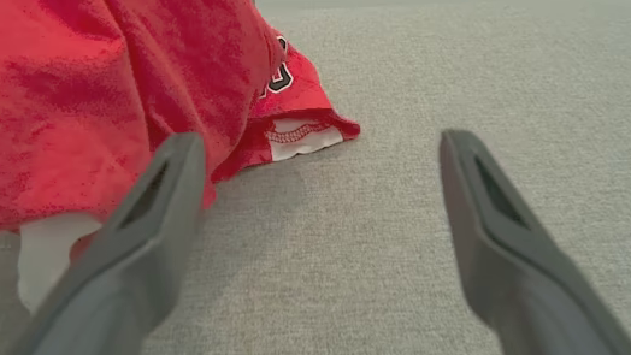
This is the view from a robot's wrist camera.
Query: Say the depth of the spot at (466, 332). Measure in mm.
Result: 241 mm.
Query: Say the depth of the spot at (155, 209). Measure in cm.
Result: 9 cm.
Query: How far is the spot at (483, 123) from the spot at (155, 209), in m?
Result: 0.28 m.
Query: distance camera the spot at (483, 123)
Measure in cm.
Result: 34 cm.
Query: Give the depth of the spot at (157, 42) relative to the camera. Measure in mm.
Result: 189 mm.
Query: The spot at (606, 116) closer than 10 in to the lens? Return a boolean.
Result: False
